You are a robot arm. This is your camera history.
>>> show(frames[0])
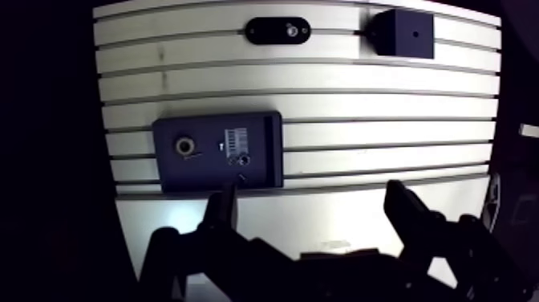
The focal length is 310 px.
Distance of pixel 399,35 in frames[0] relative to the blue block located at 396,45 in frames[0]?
It comes to 0.7in.
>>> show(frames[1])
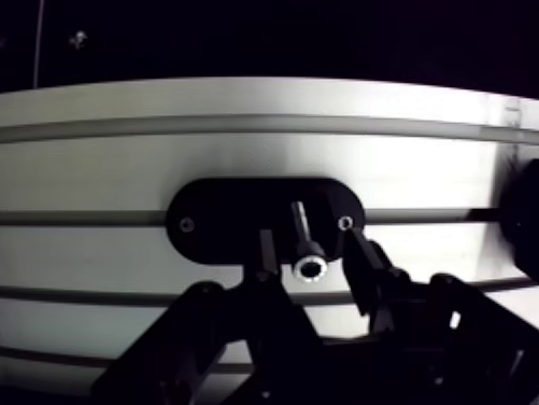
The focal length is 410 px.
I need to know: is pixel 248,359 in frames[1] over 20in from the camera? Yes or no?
No.
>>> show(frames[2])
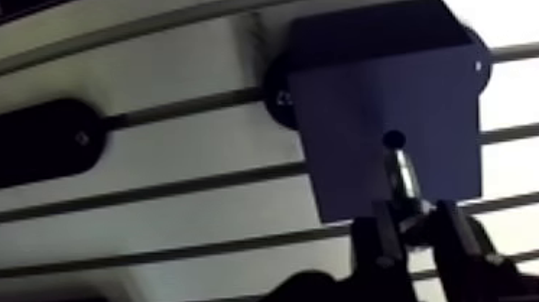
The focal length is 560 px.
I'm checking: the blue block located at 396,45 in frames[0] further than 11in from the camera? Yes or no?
Yes.
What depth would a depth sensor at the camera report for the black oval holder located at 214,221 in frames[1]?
Roughly 8.2in.
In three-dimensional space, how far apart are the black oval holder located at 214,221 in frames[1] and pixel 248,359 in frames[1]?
About 3.8in.
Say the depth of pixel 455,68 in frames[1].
Estimated at 8.4in.
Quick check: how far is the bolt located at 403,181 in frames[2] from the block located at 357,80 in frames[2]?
Looks like 1.8in.
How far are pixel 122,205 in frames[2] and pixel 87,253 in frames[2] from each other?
Estimated: 2.1in.
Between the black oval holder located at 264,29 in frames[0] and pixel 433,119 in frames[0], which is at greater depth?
Pixel 433,119 in frames[0], by depth.
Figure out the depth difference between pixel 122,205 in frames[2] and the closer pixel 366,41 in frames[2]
Around 4.5in, I think.
